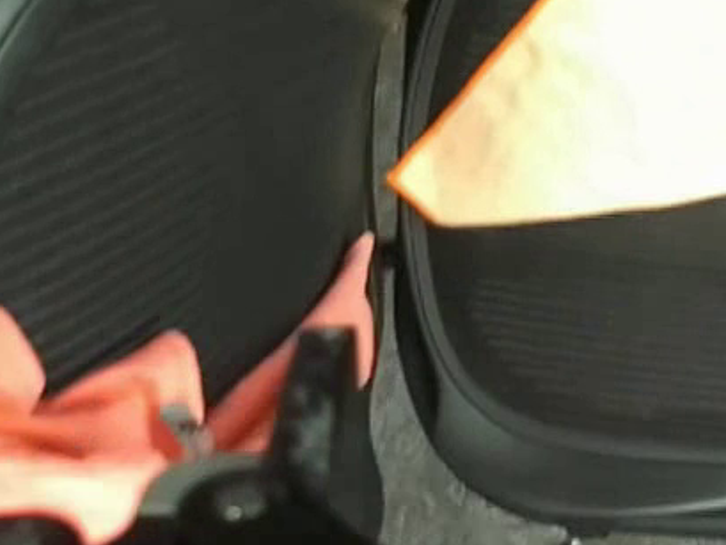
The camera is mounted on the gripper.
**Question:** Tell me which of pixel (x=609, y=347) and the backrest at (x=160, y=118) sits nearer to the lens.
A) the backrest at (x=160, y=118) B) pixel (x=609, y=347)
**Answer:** A

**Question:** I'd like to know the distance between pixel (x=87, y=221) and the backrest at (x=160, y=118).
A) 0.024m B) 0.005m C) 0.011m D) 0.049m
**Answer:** D

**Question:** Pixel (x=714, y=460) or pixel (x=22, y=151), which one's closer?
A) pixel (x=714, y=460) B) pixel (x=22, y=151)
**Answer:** B

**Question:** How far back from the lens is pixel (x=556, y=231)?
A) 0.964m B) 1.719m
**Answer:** A

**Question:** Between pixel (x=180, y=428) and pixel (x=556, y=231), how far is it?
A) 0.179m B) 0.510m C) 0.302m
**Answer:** B

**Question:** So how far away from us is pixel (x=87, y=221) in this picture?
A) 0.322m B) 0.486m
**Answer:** B

